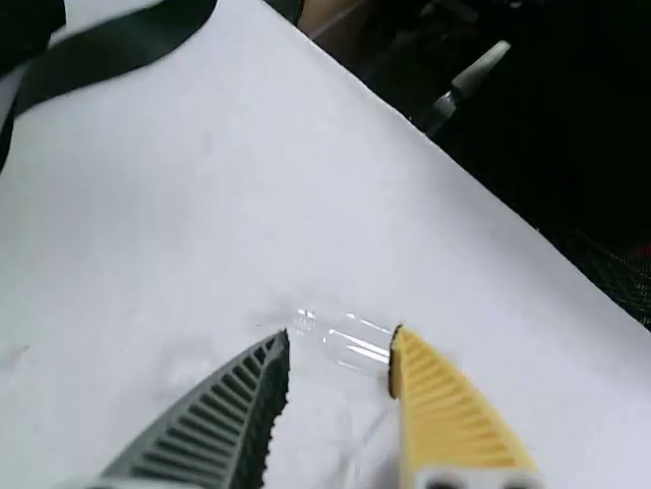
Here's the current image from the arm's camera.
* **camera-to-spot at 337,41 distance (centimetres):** 126.3
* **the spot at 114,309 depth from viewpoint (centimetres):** 25.9
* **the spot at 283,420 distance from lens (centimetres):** 27.1
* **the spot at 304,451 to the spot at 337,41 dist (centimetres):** 120.5
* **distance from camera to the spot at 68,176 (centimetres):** 27.9
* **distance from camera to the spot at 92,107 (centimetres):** 30.2
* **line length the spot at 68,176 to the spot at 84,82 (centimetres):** 7.2
